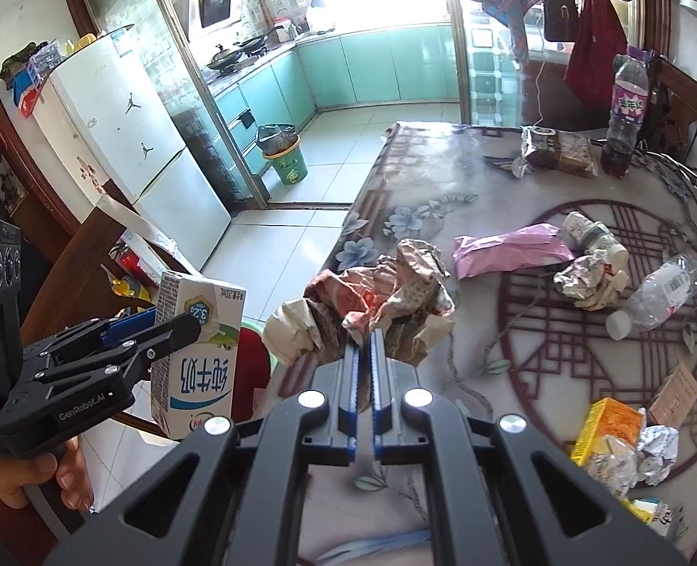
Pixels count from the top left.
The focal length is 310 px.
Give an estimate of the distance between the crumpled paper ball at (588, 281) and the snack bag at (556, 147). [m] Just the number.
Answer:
0.298
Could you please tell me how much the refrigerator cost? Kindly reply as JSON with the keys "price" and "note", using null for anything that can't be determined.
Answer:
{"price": null, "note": "The price of the refrigerator can't be told from the photo."}
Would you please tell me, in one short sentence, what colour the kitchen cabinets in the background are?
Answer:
The kitchen cabinets are light turquoise green.
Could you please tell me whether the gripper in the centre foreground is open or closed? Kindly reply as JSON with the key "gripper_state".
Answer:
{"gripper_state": "closed"}
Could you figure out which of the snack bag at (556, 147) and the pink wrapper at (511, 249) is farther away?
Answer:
snack bag
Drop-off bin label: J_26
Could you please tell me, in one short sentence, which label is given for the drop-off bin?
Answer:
The drop-off bin label is J_26.
